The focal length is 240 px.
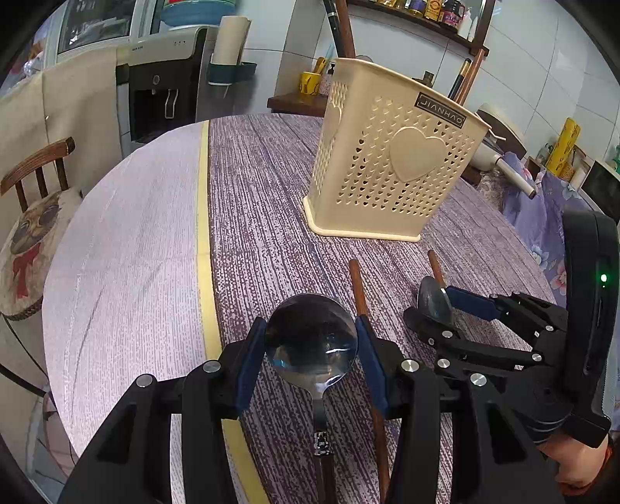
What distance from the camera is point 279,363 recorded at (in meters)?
0.105

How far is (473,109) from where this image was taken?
79.4 centimetres

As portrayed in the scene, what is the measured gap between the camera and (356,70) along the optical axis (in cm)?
11.5

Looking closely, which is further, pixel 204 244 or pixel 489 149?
pixel 489 149

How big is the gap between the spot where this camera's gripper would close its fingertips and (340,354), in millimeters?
30

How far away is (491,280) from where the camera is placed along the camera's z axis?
0.798ft

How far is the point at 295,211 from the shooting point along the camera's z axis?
236 mm

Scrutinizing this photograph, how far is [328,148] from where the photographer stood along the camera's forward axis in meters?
0.174

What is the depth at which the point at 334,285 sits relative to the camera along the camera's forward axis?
0.604 ft

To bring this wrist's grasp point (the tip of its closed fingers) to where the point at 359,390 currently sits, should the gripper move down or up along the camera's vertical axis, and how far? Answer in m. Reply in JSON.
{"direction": "down", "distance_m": 0.047}

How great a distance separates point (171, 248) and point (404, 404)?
7.43 inches

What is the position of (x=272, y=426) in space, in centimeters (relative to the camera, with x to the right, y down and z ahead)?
(-2.1, 9.2, 10.6)

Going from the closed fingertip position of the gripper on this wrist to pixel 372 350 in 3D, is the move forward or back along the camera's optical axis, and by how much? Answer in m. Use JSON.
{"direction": "back", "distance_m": 0.042}

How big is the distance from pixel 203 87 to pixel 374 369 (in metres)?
0.796

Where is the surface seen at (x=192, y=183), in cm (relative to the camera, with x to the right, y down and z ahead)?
(-13.3, -8.6, 23.2)

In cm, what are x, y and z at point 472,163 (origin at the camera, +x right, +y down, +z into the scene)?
(56.1, -33.5, 63.5)

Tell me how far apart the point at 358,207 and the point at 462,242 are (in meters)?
0.187

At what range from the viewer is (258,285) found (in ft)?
0.554

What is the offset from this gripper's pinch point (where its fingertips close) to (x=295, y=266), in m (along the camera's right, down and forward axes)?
(-0.012, -0.030, 0.058)

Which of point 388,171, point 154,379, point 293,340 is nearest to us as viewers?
point 154,379

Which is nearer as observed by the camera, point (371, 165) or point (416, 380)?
point (416, 380)

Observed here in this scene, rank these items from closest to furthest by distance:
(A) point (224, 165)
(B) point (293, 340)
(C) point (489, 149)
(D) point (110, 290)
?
(B) point (293, 340) → (D) point (110, 290) → (A) point (224, 165) → (C) point (489, 149)

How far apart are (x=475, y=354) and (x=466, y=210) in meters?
0.358

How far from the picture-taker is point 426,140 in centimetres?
15.4

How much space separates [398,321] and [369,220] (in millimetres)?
98

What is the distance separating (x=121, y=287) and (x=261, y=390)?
0.125 meters

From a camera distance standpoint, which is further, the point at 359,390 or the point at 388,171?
the point at 388,171
